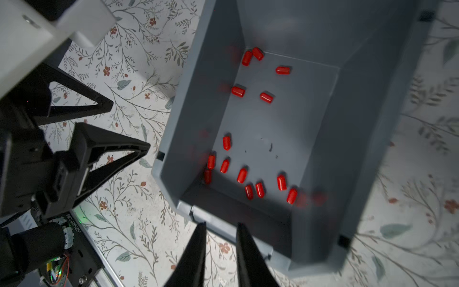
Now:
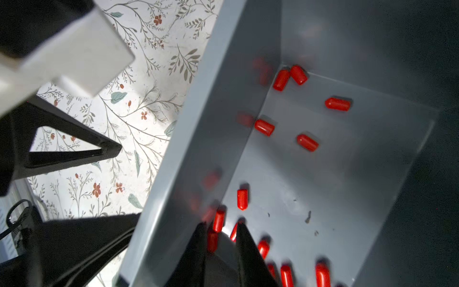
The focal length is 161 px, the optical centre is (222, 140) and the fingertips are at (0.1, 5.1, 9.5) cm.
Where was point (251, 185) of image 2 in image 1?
[232, 133]
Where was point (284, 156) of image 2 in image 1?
[252, 109]
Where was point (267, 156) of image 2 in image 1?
[241, 111]
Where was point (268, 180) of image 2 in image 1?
[243, 127]
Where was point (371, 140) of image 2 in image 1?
[304, 91]
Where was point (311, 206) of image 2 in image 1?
[272, 140]
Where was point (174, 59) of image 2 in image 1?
[168, 50]
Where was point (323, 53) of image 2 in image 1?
[271, 37]
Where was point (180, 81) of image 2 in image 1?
[174, 67]
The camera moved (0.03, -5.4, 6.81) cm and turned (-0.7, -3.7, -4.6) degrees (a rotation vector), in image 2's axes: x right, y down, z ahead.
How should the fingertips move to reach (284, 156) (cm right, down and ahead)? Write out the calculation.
Same point in image 1: (252, 109)
Lens distortion: small, but non-square pixels can throw off triangulation
Depth by eye ≈ 15.7 cm
Right of the camera ≈ 6.0 cm
Down from the camera ≈ 1.4 cm
Offset = (right, down, depth) − fingertips = (6.0, 1.4, 15.7) − (0.1, 5.1, 9.5) = (5.9, -3.7, 6.2) cm
Between the fingers? no
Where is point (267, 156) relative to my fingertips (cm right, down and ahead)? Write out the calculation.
Same point in image 1: (241, 111)
Lens distortion: small, but non-square pixels can throw off triangulation
Depth by eye ≈ 16.3 cm
Right of the camera ≈ 4.6 cm
Down from the camera ≈ 1.4 cm
Offset = (right, down, depth) − fingertips = (4.6, 1.4, 16.3) − (0.1, 5.1, 9.5) = (4.5, -3.7, 6.8) cm
Between the fingers? no
